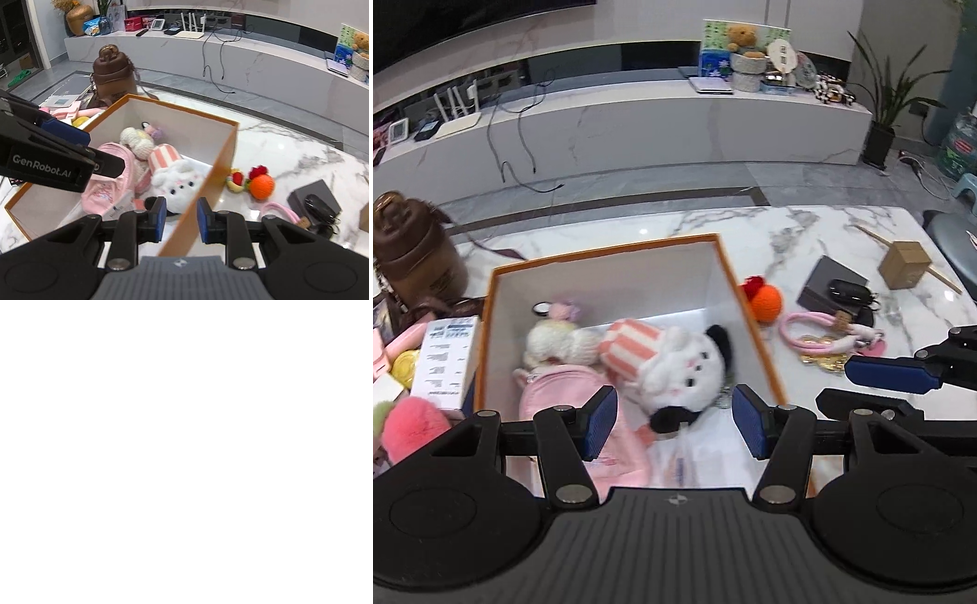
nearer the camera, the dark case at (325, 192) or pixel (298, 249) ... pixel (298, 249)
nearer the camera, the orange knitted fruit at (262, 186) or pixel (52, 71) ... orange knitted fruit at (262, 186)
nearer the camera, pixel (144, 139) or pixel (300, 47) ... pixel (144, 139)
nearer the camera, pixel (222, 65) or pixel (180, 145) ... pixel (180, 145)
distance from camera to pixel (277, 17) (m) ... 1.137
